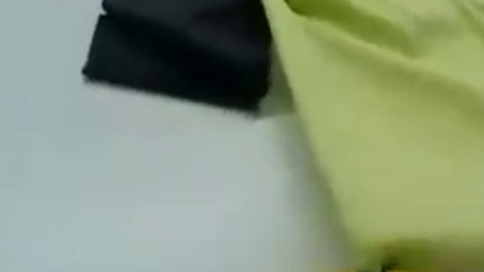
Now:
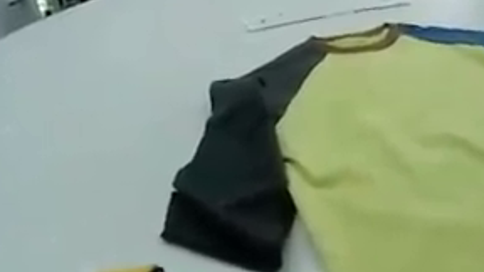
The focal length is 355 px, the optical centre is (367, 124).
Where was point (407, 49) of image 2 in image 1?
out of view
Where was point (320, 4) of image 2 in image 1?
out of view
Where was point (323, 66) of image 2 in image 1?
out of view
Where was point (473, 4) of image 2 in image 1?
out of view
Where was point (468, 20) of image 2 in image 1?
out of view
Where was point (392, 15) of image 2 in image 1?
out of view
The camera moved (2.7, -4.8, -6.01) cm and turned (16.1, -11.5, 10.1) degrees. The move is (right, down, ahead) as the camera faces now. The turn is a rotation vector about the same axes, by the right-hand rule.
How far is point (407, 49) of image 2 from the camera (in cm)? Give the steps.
Match in image 1: out of view, so can't triangulate
Depth by eye: about 47.2 cm
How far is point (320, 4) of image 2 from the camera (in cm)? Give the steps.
Match in image 1: out of view, so can't triangulate
Depth by eye: about 63.1 cm
